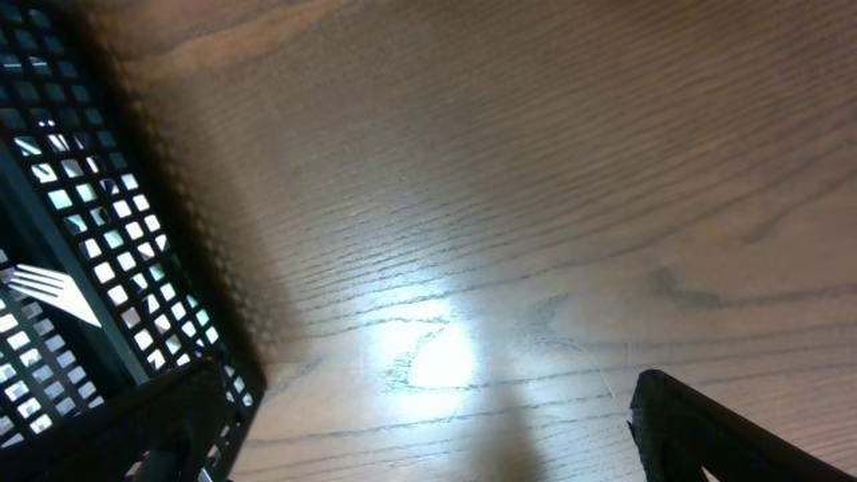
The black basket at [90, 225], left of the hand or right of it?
The answer is left.
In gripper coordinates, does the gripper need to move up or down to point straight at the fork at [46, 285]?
Move down.
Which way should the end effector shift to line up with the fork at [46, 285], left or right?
From what I can see, left.
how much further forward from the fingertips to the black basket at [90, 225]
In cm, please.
11.0 centimetres along the approach axis.
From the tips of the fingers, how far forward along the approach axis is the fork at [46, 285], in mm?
I'd say 153 millimetres.
